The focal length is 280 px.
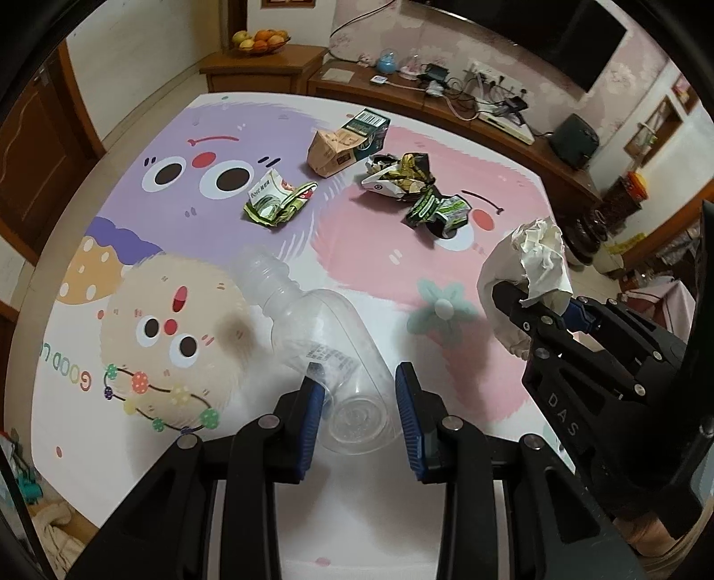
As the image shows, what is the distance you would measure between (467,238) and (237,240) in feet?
0.795

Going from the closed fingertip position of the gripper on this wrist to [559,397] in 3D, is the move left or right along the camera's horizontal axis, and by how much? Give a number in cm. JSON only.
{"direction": "right", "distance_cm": 7.7}

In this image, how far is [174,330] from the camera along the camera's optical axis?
0.198 meters

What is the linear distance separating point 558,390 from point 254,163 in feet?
1.120

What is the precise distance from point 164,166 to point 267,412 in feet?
1.055

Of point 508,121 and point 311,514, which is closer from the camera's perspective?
point 311,514

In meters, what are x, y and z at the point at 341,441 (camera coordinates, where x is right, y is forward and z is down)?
(-0.007, 0.125, 0.069)

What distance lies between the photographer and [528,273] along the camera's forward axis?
132 mm

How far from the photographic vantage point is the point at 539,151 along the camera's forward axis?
3.418 feet

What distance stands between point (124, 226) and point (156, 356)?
0.165m

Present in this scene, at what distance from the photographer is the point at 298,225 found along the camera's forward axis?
25.5 cm

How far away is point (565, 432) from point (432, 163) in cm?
35.2

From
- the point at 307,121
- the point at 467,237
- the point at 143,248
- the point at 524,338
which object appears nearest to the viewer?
the point at 524,338

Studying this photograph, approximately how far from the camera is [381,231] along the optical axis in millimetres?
269

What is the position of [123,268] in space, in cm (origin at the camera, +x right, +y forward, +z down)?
(-23.8, 20.6, -3.4)

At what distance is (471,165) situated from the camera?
35.1 cm

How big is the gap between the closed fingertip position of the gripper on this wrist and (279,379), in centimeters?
9.6

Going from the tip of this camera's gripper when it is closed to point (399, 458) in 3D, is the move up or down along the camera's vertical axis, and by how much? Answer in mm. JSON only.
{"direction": "down", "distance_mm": 90}

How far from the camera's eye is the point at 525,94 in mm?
979

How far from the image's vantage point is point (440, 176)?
32.4 centimetres

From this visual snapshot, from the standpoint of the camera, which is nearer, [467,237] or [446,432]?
[446,432]

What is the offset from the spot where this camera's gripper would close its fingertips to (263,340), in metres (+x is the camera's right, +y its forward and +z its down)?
(-0.074, 0.080, -0.004)

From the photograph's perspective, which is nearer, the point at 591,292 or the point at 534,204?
the point at 534,204

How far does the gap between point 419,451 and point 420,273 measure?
0.679 feet

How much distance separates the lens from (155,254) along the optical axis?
21.8cm

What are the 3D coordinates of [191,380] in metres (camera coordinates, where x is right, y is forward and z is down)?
(-0.133, 0.187, 0.063)

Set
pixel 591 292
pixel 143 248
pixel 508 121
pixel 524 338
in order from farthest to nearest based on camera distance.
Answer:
pixel 591 292 > pixel 508 121 > pixel 143 248 > pixel 524 338
